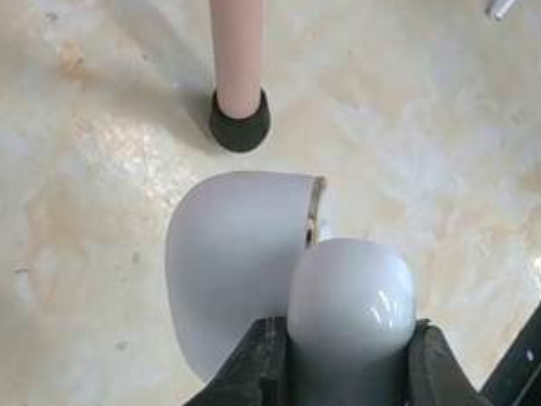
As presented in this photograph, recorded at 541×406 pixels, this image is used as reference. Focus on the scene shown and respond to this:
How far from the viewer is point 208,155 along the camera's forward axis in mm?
273

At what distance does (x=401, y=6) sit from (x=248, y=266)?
0.670 feet

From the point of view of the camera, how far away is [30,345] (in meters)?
0.243

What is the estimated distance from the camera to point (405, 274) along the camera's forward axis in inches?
5.12

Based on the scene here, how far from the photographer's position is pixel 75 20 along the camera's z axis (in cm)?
25.3

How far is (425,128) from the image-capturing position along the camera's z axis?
321mm

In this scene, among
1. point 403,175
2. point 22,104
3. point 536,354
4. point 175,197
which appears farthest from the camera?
point 536,354

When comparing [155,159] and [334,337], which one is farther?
[155,159]

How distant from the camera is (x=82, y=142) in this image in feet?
0.828

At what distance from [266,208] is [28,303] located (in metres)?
0.126

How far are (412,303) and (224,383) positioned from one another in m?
0.038

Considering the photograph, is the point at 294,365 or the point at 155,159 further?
the point at 155,159

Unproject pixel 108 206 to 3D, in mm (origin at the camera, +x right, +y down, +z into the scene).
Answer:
(-51, 1, 256)

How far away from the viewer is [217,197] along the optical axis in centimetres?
14.7

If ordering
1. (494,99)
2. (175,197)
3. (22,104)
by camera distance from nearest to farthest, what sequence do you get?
(22,104) → (175,197) → (494,99)

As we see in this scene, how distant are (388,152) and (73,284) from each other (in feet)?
0.436

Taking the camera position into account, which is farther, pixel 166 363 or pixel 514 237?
pixel 514 237

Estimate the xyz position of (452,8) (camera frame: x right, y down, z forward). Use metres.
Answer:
(0.077, -0.082, 0.330)

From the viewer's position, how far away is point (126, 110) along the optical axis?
10.23 inches

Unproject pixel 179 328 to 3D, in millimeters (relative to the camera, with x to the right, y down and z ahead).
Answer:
(-17, 25, 154)

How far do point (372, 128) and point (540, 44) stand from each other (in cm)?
10.7

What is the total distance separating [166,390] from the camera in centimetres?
26.4

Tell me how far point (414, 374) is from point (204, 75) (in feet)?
0.580
